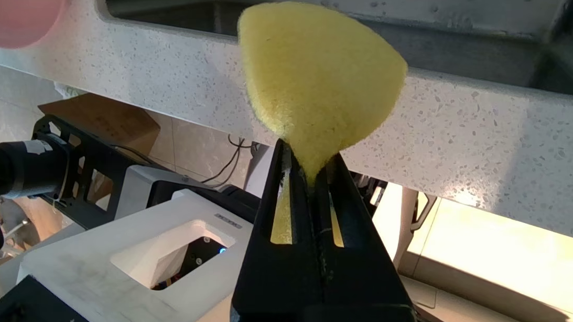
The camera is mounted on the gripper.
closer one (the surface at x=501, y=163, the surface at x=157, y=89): surface at x=501, y=163
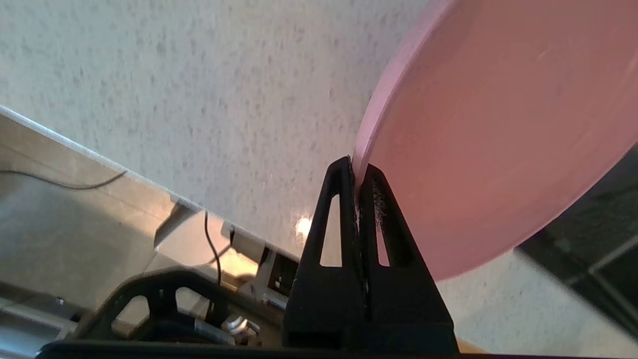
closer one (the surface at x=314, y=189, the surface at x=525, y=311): surface at x=314, y=189
